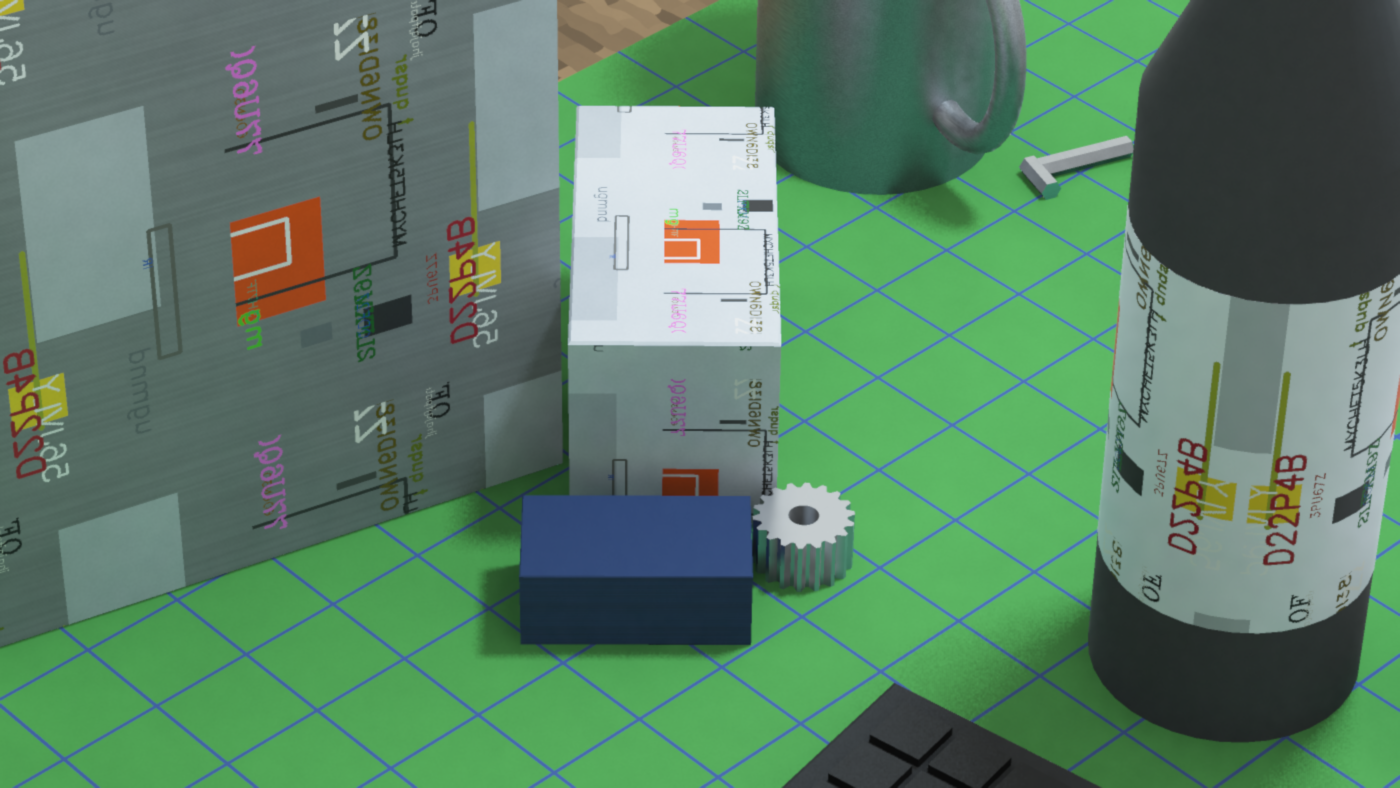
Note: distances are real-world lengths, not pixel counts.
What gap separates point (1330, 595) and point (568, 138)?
35.4 cm

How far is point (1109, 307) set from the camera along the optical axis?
1274mm

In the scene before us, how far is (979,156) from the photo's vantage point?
133.4 centimetres

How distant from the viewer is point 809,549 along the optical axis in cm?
115.9

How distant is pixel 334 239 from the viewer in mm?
1119

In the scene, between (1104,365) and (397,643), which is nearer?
(397,643)

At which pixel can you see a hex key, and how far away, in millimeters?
[1072,163], 1327 millimeters

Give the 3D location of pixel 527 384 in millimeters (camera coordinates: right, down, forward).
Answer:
(-50, -3, 1185)

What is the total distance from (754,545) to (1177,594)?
137mm

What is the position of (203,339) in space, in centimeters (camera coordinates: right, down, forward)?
(-13.5, -1.5, 111.6)

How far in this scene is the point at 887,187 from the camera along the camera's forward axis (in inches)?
51.89

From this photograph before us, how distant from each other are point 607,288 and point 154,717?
0.18 meters

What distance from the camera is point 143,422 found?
3.682 feet

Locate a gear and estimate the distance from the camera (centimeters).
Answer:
(802, 537), 116.0 centimeters

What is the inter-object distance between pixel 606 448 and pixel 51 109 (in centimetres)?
20.5

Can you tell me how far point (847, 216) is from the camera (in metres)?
1.31

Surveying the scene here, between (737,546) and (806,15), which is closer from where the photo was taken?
(737,546)

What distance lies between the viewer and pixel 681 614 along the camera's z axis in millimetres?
1141
